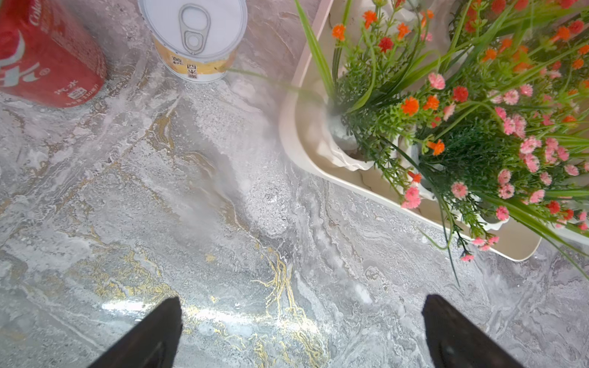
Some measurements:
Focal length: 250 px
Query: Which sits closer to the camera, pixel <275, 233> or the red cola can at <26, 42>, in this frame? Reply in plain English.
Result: The closer one is the red cola can at <26, 42>.
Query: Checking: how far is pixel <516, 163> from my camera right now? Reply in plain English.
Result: Around 170mm.
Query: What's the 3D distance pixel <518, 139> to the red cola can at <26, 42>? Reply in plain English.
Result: Close to 287mm.
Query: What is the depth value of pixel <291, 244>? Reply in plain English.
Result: 284mm, roughly.
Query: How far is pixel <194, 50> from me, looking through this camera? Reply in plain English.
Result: It's 183mm away.
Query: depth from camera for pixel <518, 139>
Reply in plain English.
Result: Roughly 162mm.
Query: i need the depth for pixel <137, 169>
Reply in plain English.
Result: That's 230mm.
